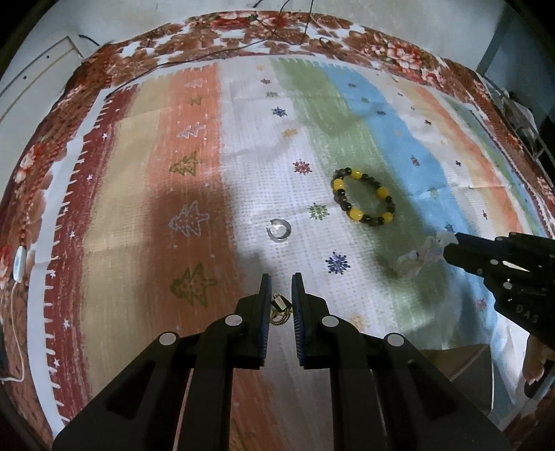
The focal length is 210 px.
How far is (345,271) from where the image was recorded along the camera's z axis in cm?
19.0

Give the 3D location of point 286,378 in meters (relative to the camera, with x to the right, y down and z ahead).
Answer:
(0.005, 0.120, 0.140)

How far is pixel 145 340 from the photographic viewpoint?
139 millimetres

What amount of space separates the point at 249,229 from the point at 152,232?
0.099 m

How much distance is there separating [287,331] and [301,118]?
0.908ft

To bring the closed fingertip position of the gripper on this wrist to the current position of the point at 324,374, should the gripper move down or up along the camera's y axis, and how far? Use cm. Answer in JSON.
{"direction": "down", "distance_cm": 8.6}

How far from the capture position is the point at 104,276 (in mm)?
157

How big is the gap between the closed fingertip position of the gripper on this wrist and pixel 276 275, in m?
0.052

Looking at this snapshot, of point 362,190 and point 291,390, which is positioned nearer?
point 291,390

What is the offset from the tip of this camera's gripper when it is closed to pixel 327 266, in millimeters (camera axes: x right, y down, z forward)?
(43, 0, 60)

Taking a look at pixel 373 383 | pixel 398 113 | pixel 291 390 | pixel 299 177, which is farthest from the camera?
pixel 398 113

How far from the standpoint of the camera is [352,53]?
0.490 metres

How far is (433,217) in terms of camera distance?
23.3 centimetres

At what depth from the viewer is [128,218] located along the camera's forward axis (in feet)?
0.618

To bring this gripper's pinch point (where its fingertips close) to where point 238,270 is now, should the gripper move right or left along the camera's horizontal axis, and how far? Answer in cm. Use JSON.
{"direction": "left", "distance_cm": 3.6}

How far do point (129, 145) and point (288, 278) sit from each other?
0.284 m

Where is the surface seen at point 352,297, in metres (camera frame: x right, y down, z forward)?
(0.065, 0.062, 0.179)

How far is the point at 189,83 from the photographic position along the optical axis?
31.0 centimetres

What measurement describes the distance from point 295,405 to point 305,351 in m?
0.117

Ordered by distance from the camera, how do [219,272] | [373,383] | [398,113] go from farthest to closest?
1. [398,113]
2. [219,272]
3. [373,383]

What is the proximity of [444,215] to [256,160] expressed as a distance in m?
0.268

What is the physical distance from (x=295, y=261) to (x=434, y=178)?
0.264 meters

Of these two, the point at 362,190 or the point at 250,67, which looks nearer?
the point at 362,190

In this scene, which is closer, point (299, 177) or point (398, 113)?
point (299, 177)

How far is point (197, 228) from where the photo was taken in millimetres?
193

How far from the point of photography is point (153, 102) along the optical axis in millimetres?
279

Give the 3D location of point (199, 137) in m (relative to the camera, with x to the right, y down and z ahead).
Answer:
(-0.105, -0.118, 0.244)
